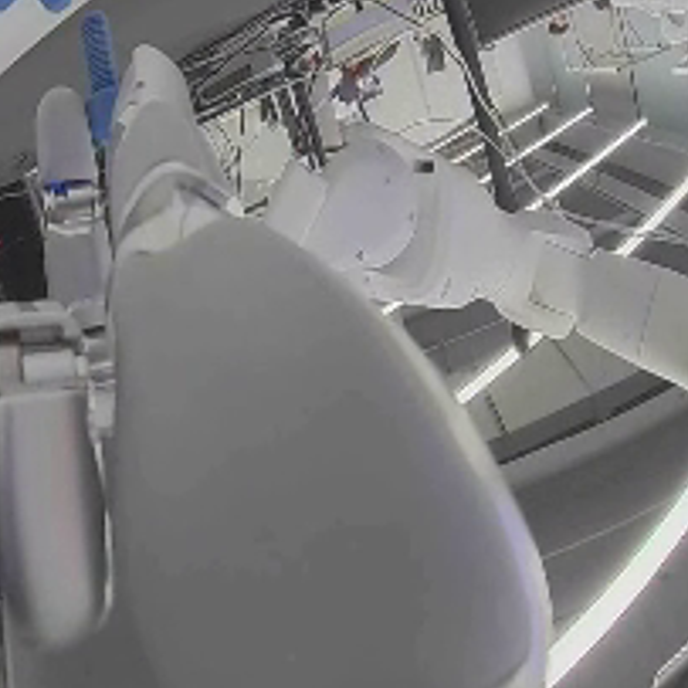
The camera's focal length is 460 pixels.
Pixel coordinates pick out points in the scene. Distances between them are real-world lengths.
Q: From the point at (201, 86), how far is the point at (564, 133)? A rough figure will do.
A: About 5104 mm.
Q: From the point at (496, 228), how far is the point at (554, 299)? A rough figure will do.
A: About 125 mm.
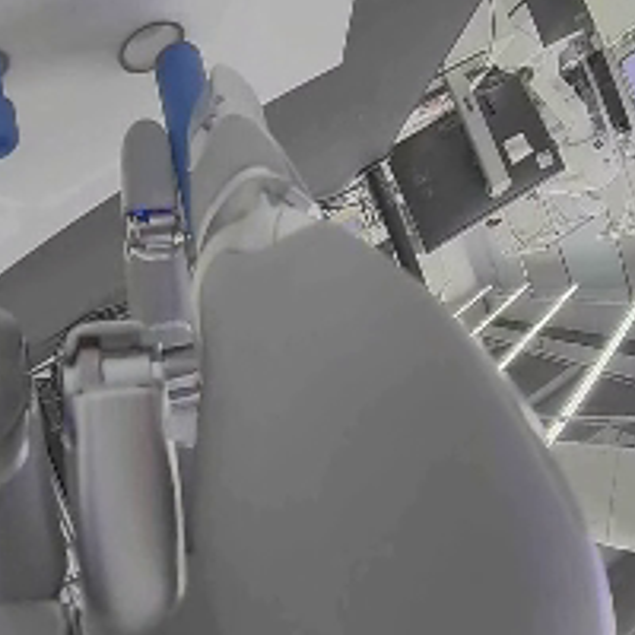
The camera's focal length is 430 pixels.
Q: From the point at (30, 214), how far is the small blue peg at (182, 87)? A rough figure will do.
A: About 111 mm.
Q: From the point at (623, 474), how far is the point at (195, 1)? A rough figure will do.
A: About 518 mm.
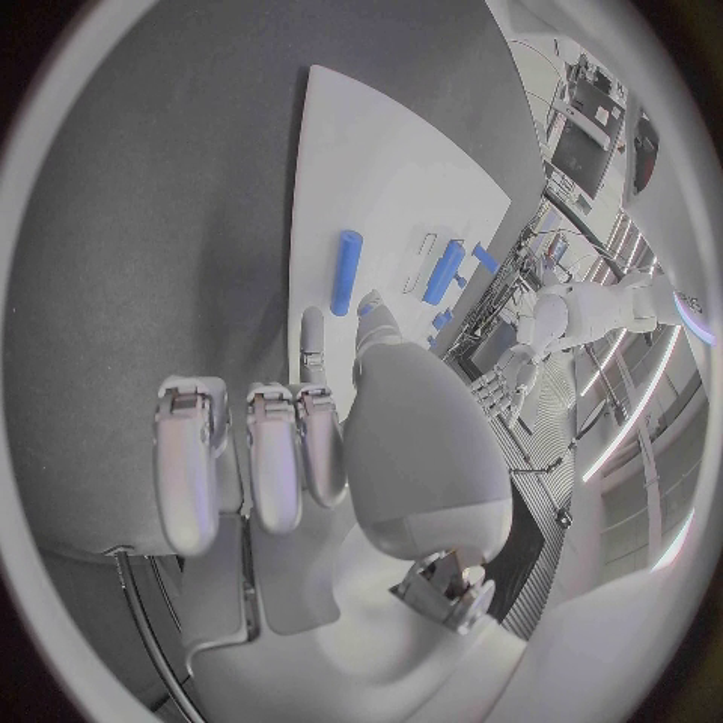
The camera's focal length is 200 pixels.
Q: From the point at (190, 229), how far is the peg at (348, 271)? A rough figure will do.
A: About 90 mm.
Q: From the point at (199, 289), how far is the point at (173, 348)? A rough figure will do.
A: About 35 mm.
